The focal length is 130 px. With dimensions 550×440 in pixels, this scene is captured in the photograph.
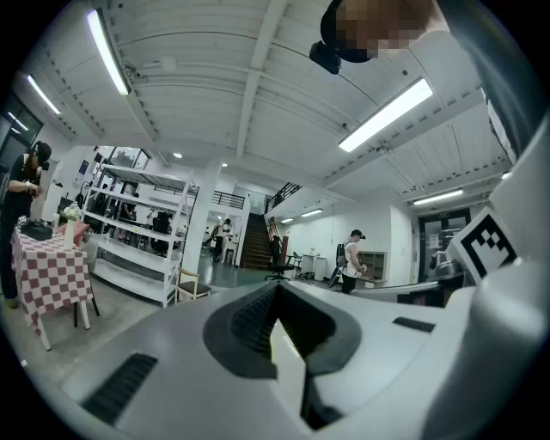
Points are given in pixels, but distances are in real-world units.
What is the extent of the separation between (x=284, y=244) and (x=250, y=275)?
1.434m

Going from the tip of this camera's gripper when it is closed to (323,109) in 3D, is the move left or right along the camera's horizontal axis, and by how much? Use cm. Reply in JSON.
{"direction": "right", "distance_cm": 57.2}

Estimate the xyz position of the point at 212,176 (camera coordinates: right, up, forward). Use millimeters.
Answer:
(-1083, 743, 2051)

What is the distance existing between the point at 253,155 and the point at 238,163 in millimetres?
317

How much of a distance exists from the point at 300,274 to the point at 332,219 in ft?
6.535

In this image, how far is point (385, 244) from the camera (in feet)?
7.270

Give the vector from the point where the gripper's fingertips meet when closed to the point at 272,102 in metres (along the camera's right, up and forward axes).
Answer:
(-0.036, 1.460, 1.130)

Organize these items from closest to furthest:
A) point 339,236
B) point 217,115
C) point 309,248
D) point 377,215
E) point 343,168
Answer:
point 217,115, point 343,168, point 377,215, point 339,236, point 309,248

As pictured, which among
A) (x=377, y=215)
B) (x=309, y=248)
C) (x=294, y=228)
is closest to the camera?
(x=377, y=215)

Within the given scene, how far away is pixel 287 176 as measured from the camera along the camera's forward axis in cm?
251.7

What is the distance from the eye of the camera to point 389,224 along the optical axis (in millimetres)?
2211

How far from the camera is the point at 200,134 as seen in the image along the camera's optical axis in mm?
1830

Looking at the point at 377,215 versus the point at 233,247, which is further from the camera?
the point at 233,247

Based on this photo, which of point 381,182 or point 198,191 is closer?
point 198,191

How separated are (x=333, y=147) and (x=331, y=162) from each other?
15.85 inches

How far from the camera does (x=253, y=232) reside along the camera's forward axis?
13.994 ft

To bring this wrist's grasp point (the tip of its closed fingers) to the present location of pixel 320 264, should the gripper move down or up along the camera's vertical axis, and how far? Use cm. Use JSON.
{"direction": "down", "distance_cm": 128.0}

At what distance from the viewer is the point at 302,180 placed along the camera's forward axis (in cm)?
261.6

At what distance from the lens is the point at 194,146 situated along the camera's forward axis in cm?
196.8

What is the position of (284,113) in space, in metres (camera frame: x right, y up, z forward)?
(0.125, 1.364, 1.391)

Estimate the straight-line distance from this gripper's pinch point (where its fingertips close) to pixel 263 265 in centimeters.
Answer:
420.1

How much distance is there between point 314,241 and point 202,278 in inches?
142.18

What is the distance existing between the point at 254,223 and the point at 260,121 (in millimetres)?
3266

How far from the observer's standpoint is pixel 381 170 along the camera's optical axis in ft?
6.497

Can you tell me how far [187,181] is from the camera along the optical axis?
1.487m

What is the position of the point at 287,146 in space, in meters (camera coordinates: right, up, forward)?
(0.205, 1.224, 1.990)

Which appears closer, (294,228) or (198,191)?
(198,191)
